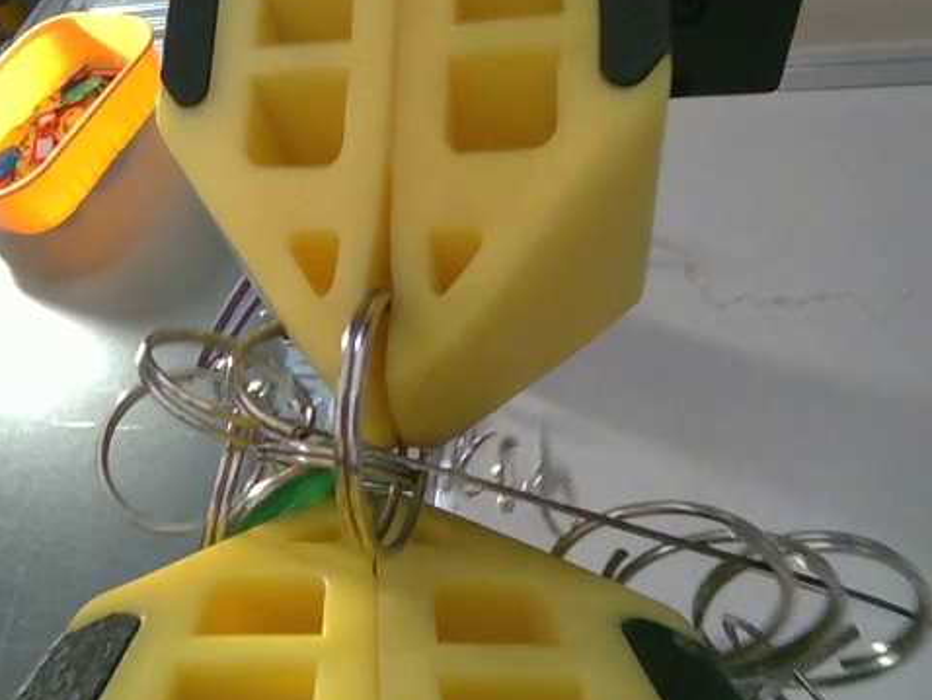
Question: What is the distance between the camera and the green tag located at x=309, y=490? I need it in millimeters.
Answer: 85

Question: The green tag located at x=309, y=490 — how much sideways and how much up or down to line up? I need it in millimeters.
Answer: 8 to the left and 11 up

